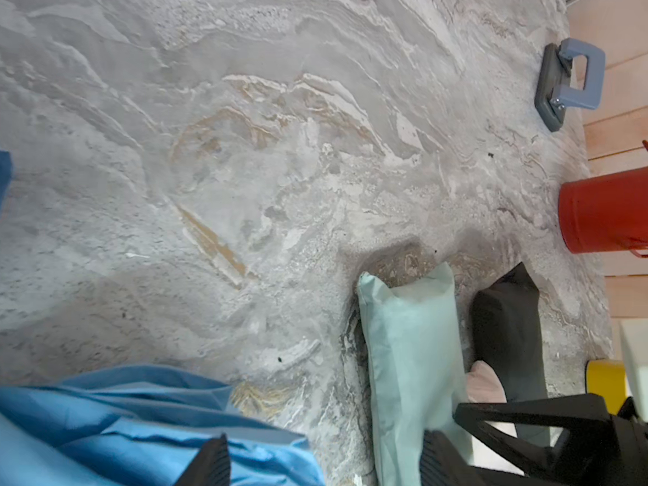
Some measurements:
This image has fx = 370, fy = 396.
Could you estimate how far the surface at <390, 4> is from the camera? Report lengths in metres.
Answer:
0.300 metres
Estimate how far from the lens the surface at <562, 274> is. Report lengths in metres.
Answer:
0.462 metres
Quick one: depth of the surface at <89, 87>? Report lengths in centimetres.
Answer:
16.8 centimetres
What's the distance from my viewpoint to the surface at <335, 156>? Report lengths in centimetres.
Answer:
25.2 centimetres
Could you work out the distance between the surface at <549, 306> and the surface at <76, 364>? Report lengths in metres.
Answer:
0.459 metres
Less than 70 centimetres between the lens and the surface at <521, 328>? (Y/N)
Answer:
Y
